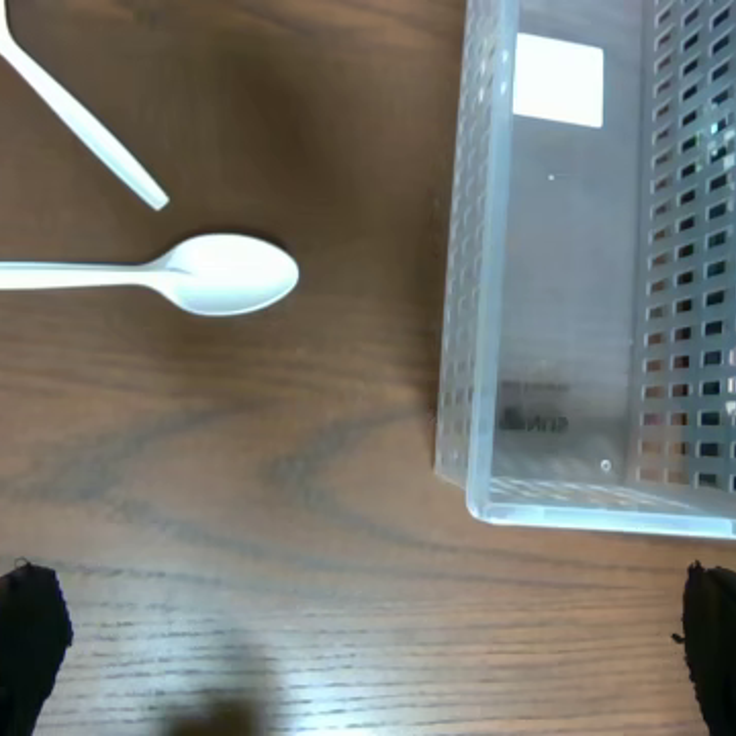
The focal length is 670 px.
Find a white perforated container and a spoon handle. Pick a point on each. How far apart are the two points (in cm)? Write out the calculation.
White perforated container: at (614, 387), depth ≈ 34.2 cm
Spoon handle: at (97, 135), depth ≈ 30.1 cm
Difference across the image ≈ 27.6 cm
Depth difference = 34.2 − 30.1 = 4.1 cm
Straight-line distance = √(difference across the image² + depth difference²) = √(27.6² + 4.1²) = 27.9 cm
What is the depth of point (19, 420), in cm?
28.7
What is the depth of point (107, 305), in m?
0.298
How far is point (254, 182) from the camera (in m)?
0.316
